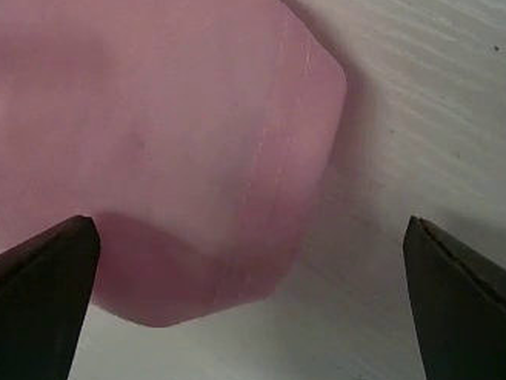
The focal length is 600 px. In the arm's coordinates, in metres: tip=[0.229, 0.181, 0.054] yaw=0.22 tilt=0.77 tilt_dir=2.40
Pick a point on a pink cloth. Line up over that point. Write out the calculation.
Pink cloth: at (20, 46)
Spot straight below the gripper: (273, 216)
Gap right in the picture: about -0.062 m
Gap up in the picture: about 0.043 m
Picture right, in the arm's axes = (cos(yaw), sin(yaw)) = (cos(0.22), sin(0.22)) = (0.976, 0.218)
Picture up, in the arm's axes = (-sin(yaw), cos(yaw)) = (-0.218, 0.976)
Move = gap right * picture right + gap up * picture up = -0.062 * (0.976, 0.218) + 0.043 * (-0.218, 0.976) = (-0.070, 0.028) m
New position = tip + move = (0.229, 0.181) + (-0.070, 0.028) = (0.159, 0.209) m
Distance to move = sqrt((-0.070)^2 + 0.028^2) = 0.075 m
Lined up before moving (within 0.02 m)? 0.075 >= 0.02, so no
